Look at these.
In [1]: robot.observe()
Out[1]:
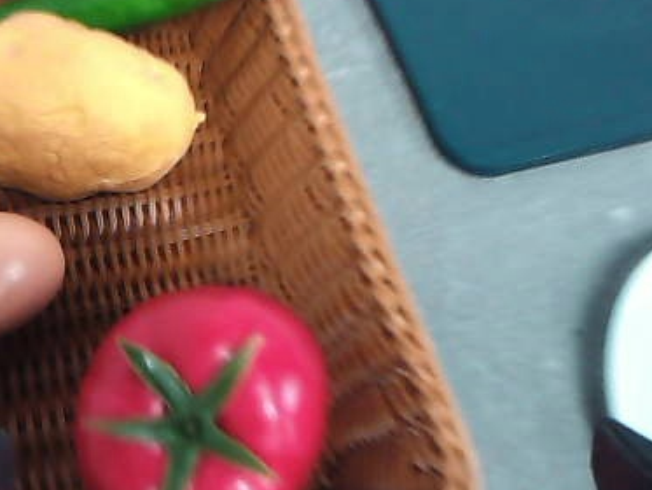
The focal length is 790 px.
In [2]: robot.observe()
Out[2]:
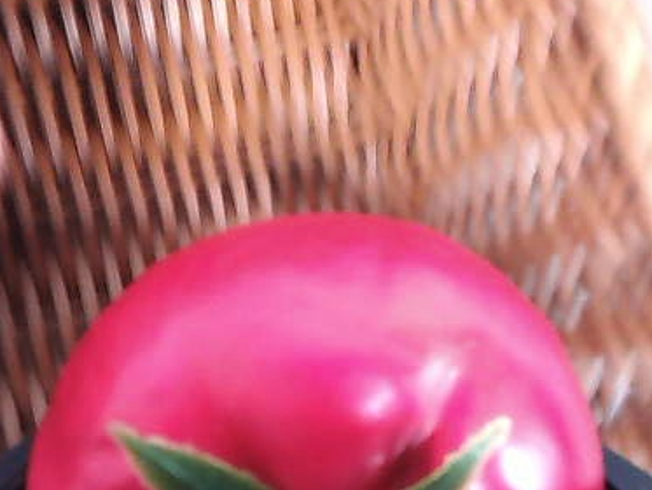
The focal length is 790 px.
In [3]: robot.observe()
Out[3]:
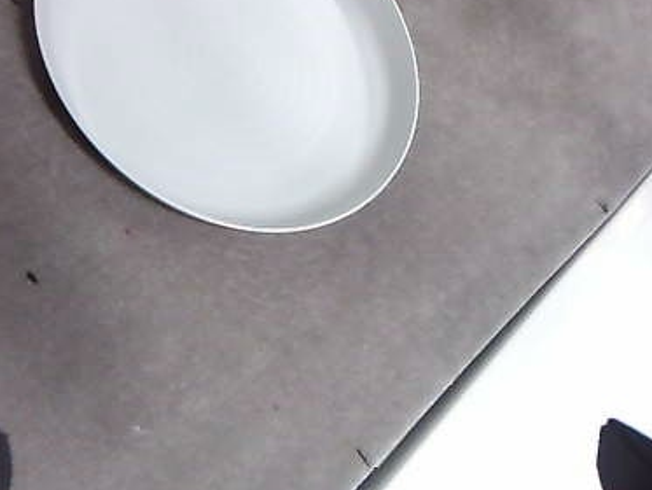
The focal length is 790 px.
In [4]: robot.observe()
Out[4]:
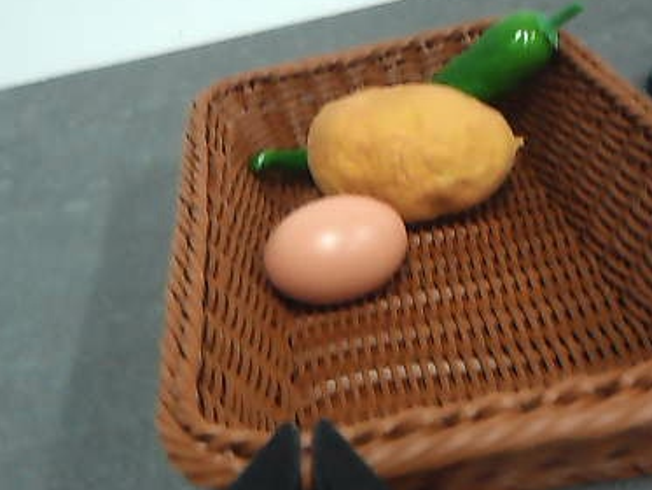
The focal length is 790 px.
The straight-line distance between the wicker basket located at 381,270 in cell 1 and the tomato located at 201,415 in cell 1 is 8cm.
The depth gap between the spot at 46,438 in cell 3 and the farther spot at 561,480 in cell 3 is 10cm.
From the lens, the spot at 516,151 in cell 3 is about 45cm away.
